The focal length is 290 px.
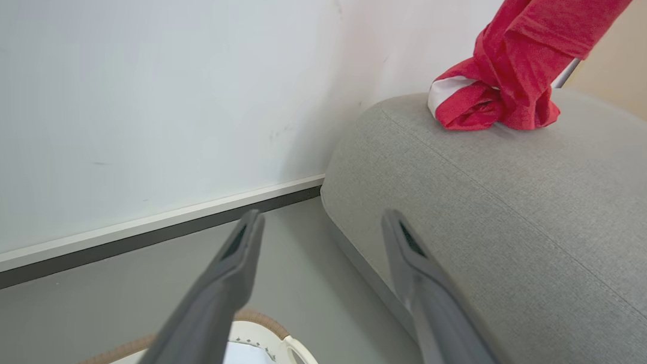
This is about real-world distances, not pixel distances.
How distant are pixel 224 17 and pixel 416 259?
1.374ft

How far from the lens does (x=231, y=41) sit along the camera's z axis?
412mm

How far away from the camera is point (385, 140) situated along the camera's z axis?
451 millimetres

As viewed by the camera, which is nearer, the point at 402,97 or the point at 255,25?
the point at 255,25

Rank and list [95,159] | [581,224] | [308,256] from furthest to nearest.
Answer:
[308,256] > [95,159] > [581,224]

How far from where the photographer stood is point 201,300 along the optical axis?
6.6cm

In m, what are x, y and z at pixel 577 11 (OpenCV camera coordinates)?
(0.266, -0.178, 0.305)

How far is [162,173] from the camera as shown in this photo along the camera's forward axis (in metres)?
0.47

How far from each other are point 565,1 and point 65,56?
0.54 m

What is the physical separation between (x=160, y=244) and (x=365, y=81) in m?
0.53

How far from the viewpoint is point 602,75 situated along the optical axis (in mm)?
988

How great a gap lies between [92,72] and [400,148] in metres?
0.41

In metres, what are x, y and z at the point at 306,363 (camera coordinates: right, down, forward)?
(-0.018, 0.196, 0.304)

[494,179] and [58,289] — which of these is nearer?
[494,179]

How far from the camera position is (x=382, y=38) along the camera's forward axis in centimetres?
57.4

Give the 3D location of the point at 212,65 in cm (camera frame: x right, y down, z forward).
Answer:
(-15.7, -16.5, 41.6)

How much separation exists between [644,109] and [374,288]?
111.5 cm

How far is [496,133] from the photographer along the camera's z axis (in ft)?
1.41

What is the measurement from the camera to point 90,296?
0.44 metres

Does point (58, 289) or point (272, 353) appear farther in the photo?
point (58, 289)

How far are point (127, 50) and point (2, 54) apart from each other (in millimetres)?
117

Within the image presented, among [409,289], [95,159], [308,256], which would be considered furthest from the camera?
[308,256]

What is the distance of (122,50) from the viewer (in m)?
0.34
